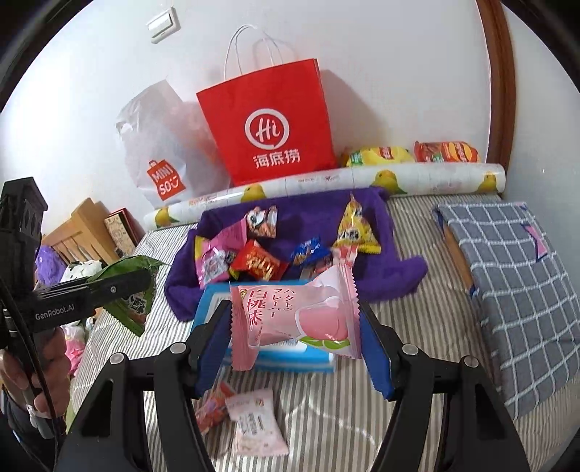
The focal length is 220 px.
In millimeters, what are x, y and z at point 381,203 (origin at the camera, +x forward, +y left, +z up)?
(334, -139, 69)

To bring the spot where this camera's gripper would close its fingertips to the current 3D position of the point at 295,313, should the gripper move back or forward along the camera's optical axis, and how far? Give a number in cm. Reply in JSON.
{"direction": "back", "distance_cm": 2.0}

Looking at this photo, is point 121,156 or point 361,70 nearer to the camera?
point 361,70

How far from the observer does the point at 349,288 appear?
0.111 metres

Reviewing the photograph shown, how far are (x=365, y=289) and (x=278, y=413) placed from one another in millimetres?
166

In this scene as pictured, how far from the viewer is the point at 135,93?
386mm

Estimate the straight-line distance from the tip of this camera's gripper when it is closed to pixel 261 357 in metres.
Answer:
0.093

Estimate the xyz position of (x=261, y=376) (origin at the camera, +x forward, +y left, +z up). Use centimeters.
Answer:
(22.1, 3.7, -14.6)

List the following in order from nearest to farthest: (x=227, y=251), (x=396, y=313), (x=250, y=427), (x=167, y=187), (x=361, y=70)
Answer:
(x=250, y=427), (x=396, y=313), (x=227, y=251), (x=361, y=70), (x=167, y=187)

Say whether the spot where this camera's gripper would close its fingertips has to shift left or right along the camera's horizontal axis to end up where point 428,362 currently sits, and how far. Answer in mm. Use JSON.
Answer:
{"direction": "right", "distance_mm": 47}

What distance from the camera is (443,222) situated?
0.301 metres

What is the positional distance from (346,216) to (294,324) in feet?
0.762

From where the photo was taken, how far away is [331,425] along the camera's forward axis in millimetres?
167

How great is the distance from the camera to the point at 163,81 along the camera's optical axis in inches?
12.23

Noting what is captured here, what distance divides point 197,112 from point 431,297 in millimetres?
558

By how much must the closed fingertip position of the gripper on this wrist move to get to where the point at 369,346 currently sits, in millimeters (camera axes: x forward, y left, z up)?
(-41, -32, -8)

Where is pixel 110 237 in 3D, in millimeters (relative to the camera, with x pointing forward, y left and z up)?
(727, 797, 42)

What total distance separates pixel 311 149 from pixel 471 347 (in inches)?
15.97

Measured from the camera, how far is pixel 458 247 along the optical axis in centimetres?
25.6

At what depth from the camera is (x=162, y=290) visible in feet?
1.162

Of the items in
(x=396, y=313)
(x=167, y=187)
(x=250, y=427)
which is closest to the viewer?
(x=250, y=427)

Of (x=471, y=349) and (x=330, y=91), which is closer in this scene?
(x=471, y=349)

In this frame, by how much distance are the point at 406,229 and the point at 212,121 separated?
15.80 inches

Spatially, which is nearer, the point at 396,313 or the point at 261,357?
the point at 261,357

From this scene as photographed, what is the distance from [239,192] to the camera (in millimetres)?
417

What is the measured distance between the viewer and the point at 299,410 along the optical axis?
0.608 ft

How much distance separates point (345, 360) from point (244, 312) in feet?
0.518
